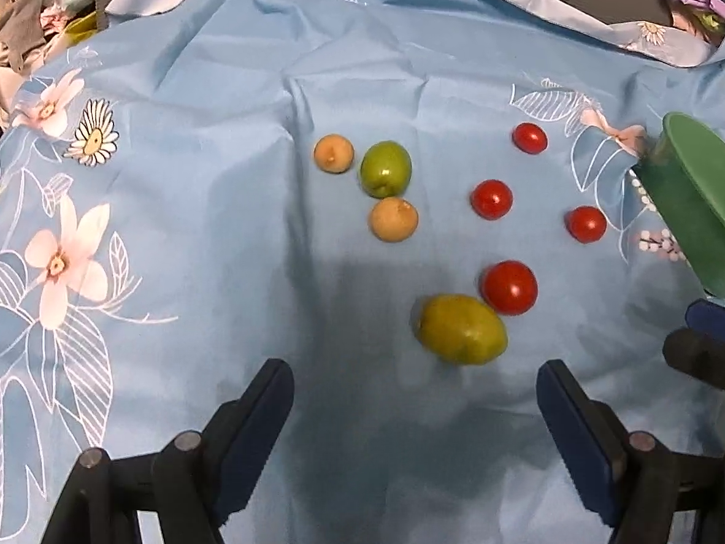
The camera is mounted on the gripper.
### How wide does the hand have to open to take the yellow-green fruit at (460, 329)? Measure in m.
~0.043 m

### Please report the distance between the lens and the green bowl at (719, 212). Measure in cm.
~21.4 cm

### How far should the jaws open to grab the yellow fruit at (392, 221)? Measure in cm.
~2.7 cm

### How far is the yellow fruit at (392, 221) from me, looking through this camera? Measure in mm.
~211 mm

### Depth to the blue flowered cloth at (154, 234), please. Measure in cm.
~18.2 cm

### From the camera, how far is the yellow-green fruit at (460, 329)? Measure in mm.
~174 mm

